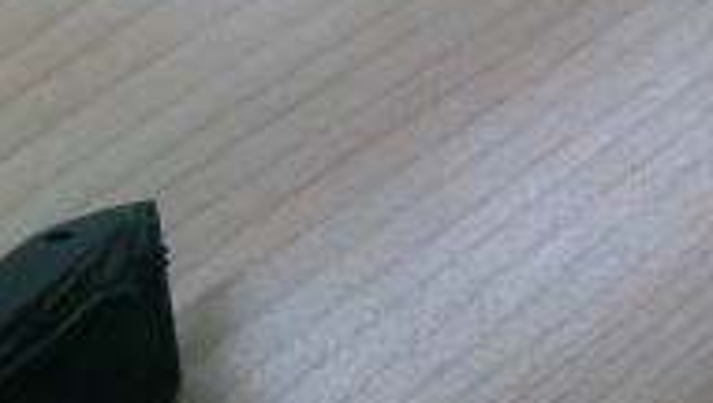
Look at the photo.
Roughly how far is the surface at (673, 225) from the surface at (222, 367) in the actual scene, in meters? Best guess: 0.059 meters.
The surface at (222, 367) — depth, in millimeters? It's 100 millimeters away.
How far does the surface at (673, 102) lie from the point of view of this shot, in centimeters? Estimated at 10.6 centimeters.
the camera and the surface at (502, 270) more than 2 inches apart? Yes.
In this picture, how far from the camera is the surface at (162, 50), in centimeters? About 12.2 centimeters from the camera.
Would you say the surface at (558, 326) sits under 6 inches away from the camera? Yes.
